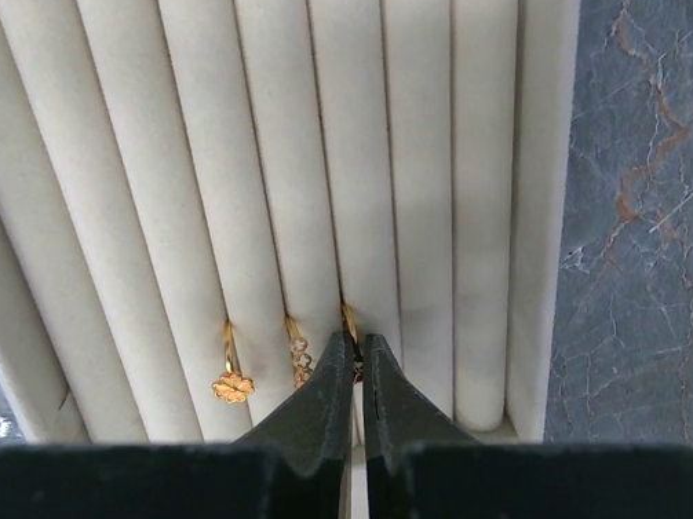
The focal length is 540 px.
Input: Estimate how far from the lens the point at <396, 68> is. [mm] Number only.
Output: 119
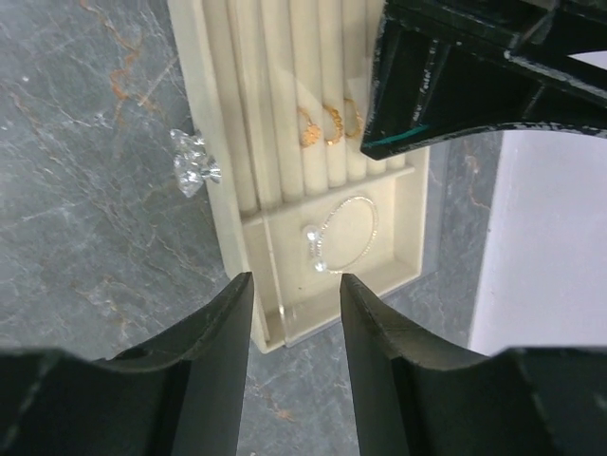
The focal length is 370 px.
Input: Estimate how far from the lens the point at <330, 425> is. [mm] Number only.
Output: 475
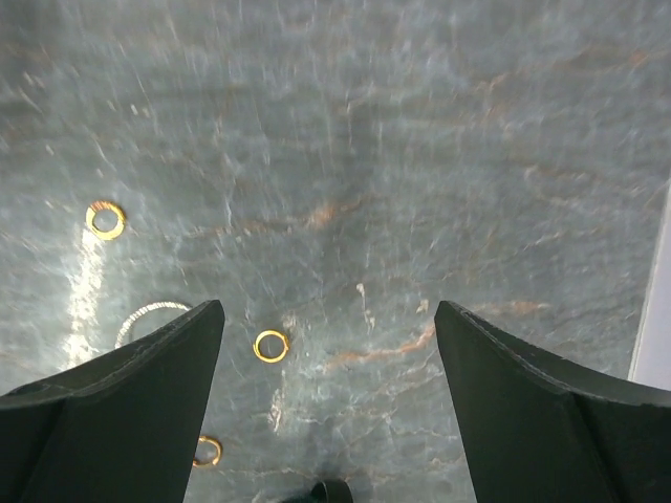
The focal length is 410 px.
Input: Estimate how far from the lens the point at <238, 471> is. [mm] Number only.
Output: 278
